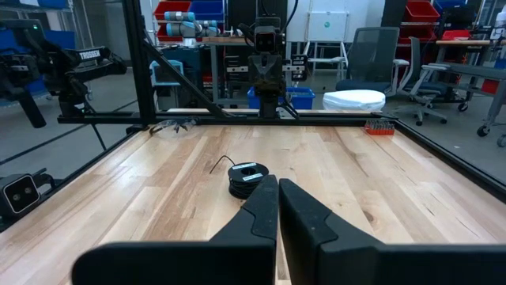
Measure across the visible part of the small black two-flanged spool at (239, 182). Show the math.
Physical size: about 6.5 cm
Edge pixels: (230, 193), (255, 163)
Apparent size = sqrt((255 - 230)^2 + (193 - 163)^2) = 39 px
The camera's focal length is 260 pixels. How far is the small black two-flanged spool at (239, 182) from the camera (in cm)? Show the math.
Depth = focal length * physical size / apparent size = 260 * 6.5 / 39 = 43.3 cm
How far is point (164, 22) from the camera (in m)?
2.494
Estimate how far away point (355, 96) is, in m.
1.853
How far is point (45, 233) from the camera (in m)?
0.333
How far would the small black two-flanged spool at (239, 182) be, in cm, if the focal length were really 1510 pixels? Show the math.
Depth = focal length * physical size / apparent size = 1510 * 6.5 / 39 = 251.7 cm
